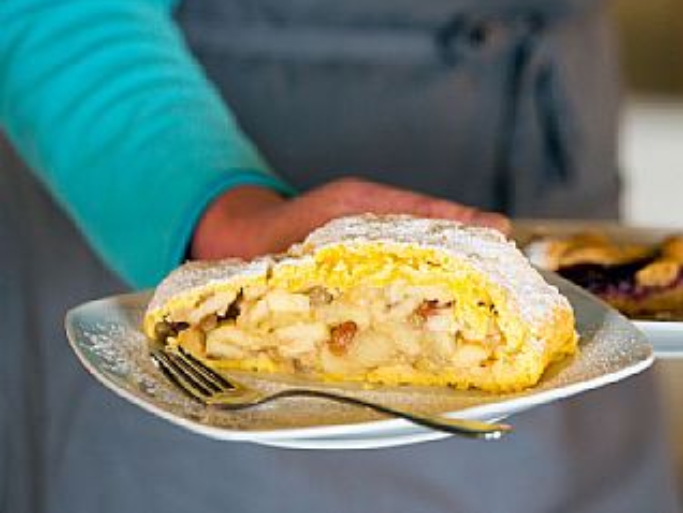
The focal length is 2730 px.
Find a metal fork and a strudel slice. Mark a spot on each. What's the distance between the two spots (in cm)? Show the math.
Metal fork: pixel (250, 396), depth: about 92.6 cm
Strudel slice: pixel (372, 310), depth: about 98.3 cm
Gap across the image: about 4.7 cm
Depth gap = 98.3 - 92.6 = 5.7 cm
Straight-line distance = sqrt(gap across the image^2 + depth gap^2) = sqrt(4.7^2 + 5.7^2) = 7.4 cm
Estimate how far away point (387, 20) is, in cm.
133.5
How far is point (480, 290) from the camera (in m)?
0.975
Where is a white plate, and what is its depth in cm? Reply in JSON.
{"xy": [340, 421], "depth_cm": 88.7}
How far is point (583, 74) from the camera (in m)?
1.413
